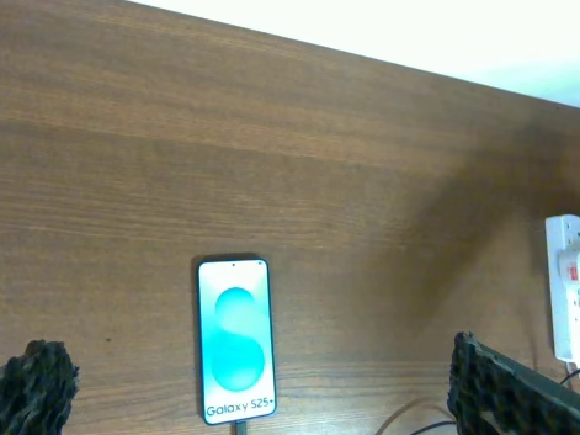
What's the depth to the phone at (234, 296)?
Around 40.9 cm.
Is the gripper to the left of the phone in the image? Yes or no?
No.
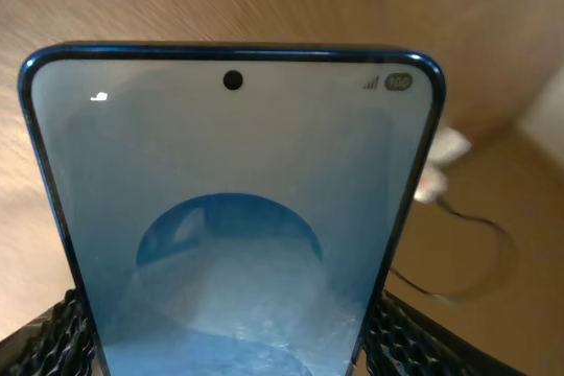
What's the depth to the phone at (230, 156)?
Around 6.6 cm.
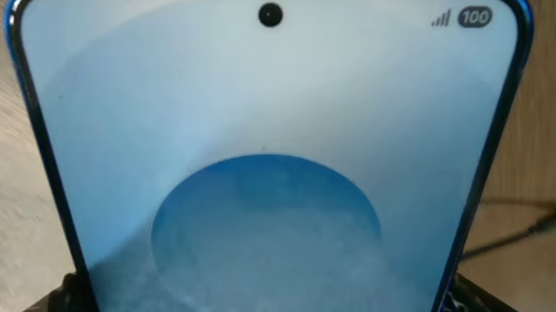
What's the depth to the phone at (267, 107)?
Around 6.5 cm.
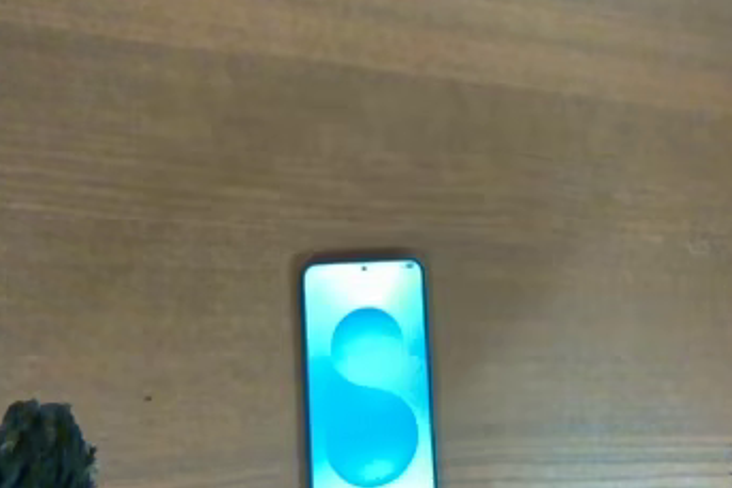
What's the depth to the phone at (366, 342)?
Around 40.8 cm.
